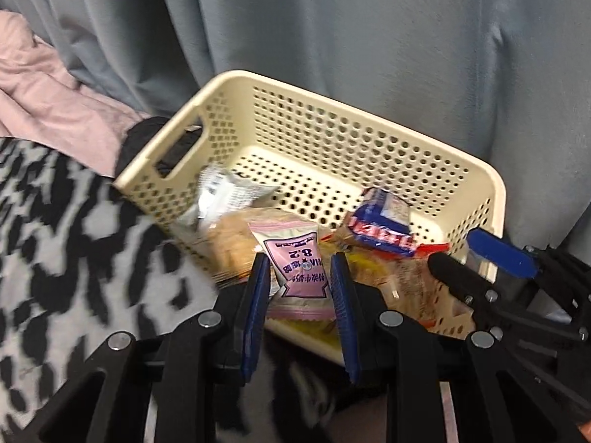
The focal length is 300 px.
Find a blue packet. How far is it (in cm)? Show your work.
Location: (379, 222)
Edge pixels: (357, 208), (412, 236)
Size in the image = √((412 - 357)² + (236 - 208)²) = 62 px
Real size ≈ 4.7 cm
Distance from the camera = focal length · real size / size in the image = 300 · 4.7 / 62 = 22.7 cm
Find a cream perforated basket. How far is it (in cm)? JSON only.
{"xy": [278, 133], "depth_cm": 32.6}
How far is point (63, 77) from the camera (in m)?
0.472
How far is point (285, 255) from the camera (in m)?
0.118
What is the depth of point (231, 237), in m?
0.199
